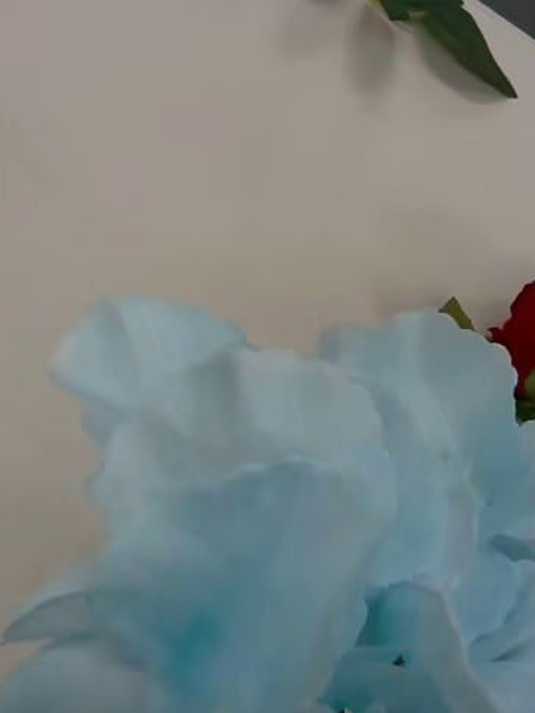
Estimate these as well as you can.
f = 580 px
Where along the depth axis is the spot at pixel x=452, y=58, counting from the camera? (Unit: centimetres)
That's 33.9 cm.
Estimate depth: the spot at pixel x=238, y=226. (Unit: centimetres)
Looks like 26.2 cm.
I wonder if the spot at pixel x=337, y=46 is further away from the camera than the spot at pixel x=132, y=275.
yes
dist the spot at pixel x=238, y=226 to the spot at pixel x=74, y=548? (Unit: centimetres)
approx 15.1 cm
